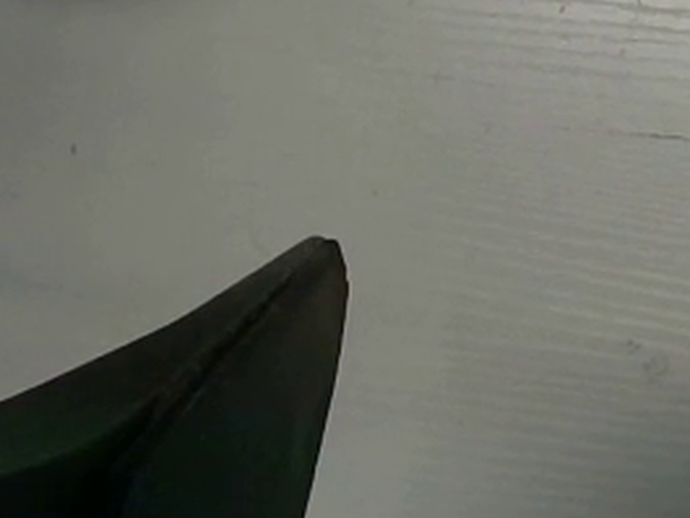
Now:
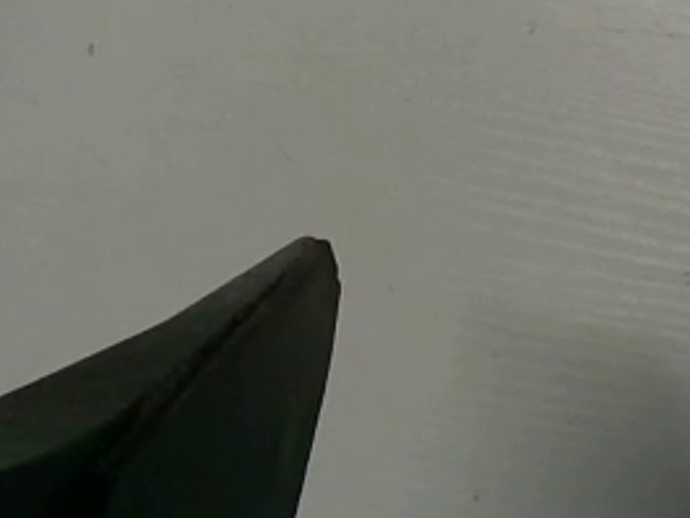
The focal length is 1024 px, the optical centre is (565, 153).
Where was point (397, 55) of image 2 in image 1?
[364, 153]
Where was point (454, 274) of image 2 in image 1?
[419, 351]
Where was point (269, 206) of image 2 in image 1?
hidden
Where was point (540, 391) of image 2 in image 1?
[500, 457]
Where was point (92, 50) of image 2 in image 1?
[74, 150]
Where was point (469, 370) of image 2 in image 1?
[434, 440]
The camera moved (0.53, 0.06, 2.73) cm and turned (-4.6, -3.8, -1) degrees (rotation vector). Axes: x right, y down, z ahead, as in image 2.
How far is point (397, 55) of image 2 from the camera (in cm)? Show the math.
Same point in image 1: (364, 153)
Lens distortion: small
Corrected for the turn = (364, 153) rotated by (4.6, 3.8, 1) degrees = (434, 68)
Disparity in x = 434 - 397 = 37 px
Pixels from centre = 434 - 565 = -131 px
Depth = (focal length * move right - pixels from centre * move ahead) / disparity = (1024 * 0.53 - (-131) * 2.73) / 37 = (542.72 - (-357.63)) / 37 = 900.35 / 37 = 24.3 cm
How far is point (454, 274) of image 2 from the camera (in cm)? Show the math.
Same point in image 1: (419, 351)
Lens distortion: small
Corrected for the turn = (419, 351) rotated by (4.6, 3.8, 1) degrees = (486, 264)
Disparity in x = 486 - 454 = 32 px
Pixels from centre = 486 - 565 = -79 px
Depth = (focal length * move right - pixels from centre * move ahead) / disparity = (1024 * 0.53 - (-79) * 2.73) / 32 = (542.72 - (-215.67)) / 32 = 758.39 / 32 = 23.7 cm
